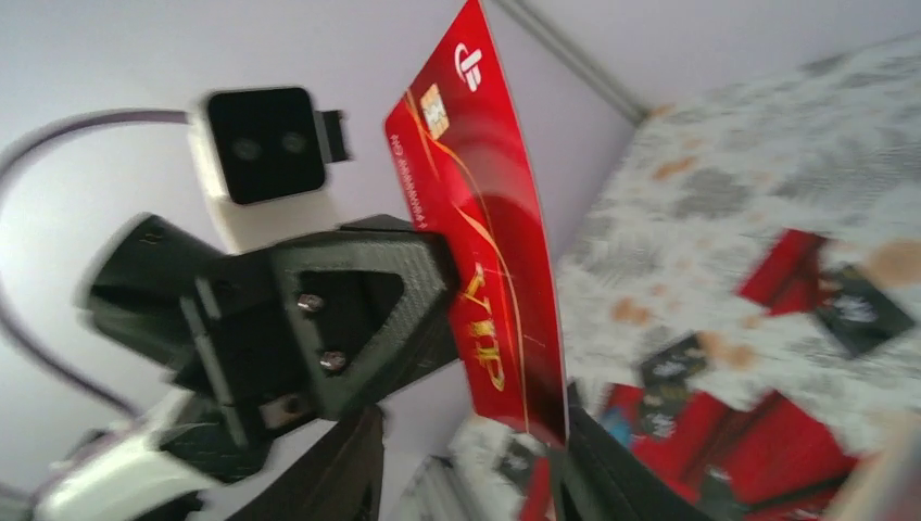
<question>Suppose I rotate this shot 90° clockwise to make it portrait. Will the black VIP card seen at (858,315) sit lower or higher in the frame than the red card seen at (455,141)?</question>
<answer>lower</answer>
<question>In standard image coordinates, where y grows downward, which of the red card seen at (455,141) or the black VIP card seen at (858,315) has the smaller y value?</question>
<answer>the red card</answer>
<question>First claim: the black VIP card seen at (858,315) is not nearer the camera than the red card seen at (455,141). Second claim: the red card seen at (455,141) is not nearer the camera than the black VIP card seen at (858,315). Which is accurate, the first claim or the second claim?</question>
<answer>the first claim</answer>
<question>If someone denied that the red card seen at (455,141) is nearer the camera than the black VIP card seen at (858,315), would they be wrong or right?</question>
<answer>wrong</answer>
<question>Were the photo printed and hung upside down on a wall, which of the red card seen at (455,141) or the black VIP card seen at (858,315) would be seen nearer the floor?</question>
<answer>the red card</answer>
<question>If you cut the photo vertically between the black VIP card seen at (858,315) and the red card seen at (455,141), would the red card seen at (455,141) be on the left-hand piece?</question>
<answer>yes</answer>
